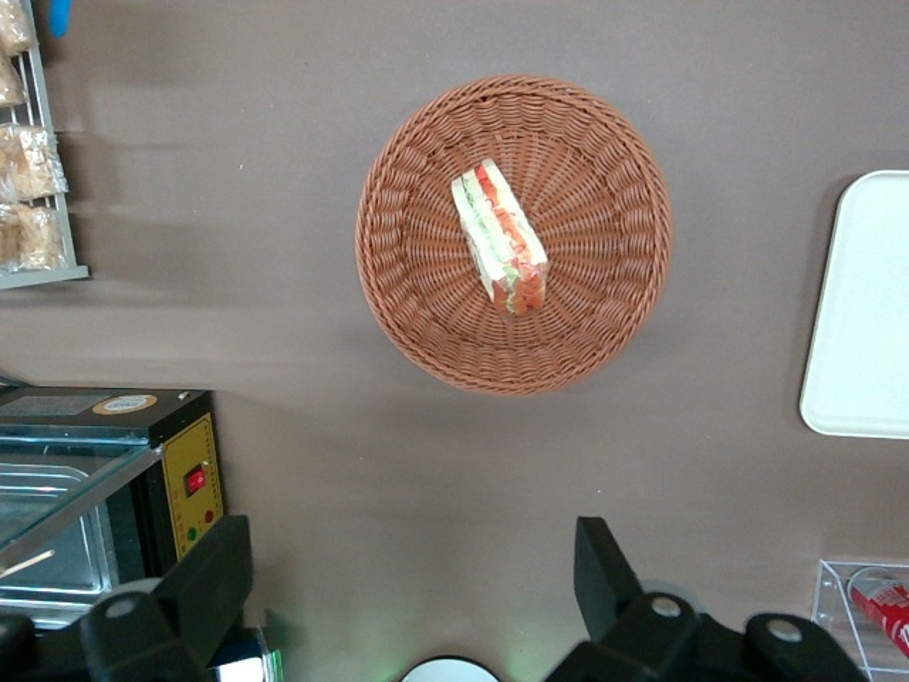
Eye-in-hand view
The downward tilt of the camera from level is 75°.
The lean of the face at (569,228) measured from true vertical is 88°.
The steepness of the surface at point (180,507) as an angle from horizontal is 90°.
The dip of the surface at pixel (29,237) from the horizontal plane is 18°.
